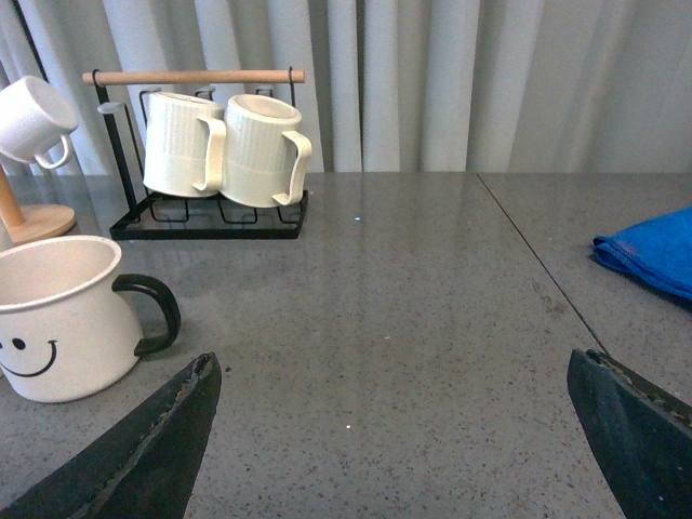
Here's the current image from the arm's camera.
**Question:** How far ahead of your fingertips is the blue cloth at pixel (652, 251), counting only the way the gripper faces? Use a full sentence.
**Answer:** Depth-wise, along the approach, the blue cloth at pixel (652, 251) lies in front of the fingers by 30.1 cm.

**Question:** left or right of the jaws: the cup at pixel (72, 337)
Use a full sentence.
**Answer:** To center on the cup at pixel (72, 337), the arm must translate left.

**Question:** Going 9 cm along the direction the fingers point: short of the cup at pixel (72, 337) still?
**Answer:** yes

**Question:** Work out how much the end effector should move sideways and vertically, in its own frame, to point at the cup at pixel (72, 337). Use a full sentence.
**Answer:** To line the gripper up with the cup at pixel (72, 337) in its own frame, it should move 18.1 cm to the left and 10.5 cm down.

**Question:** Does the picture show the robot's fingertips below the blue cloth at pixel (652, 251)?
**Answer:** Yes.

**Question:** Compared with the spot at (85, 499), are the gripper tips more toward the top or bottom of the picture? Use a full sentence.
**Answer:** The gripper tips are closer to the top edge than the spot at (85, 499).

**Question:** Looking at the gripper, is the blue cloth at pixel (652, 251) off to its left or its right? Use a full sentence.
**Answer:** Relative to my fingers, the blue cloth at pixel (652, 251) is on my right.

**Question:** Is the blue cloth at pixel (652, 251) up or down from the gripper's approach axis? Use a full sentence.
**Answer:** To aim directly at the blue cloth at pixel (652, 251), the end effector must shift, in its own frame, down.

